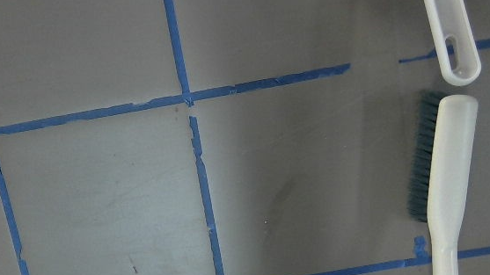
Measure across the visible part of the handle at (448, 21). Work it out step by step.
Actual span: about 3.3 cm
Edge pixels: (430, 26), (467, 17)
Span in the image = sqrt((467 - 430)^2 + (26 - 17)^2) = 38 px
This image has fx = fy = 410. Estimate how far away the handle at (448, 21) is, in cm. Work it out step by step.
Distance = focal length * actual span / span in the image = 410 * 3.3 / 38 = 35.6 cm
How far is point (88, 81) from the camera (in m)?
0.465
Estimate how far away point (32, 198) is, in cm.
49.2
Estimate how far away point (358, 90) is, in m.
0.456
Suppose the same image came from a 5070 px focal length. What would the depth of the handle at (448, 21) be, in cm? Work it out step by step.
Distance = focal length * actual span / span in the image = 5070 * 3.3 / 38 = 440.3 cm
